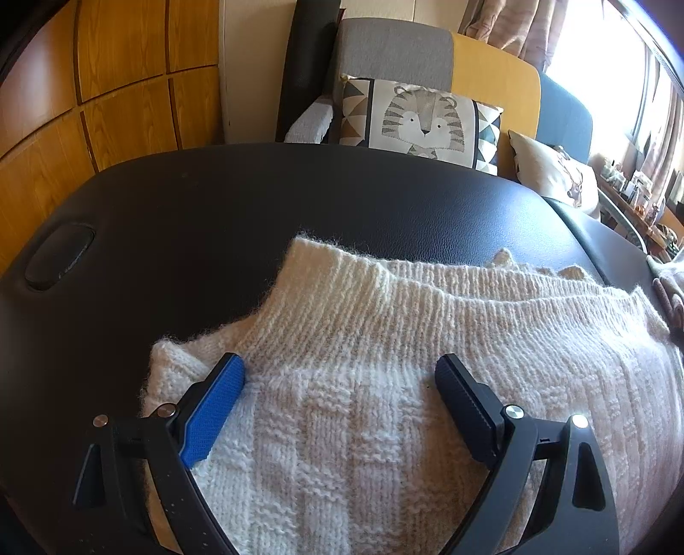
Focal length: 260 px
Where in the image do you see the tiger-print cushion, and how far from the camera (in mm)? Write 'missing' for anything that's not in the picture.

(x=423, y=120), 600 mm

Between the black padded table @ (x=257, y=205) and the surface at (x=423, y=462), which is at greater depth? Write 'missing' for anything that's not in the picture.

The farther one is the black padded table @ (x=257, y=205).

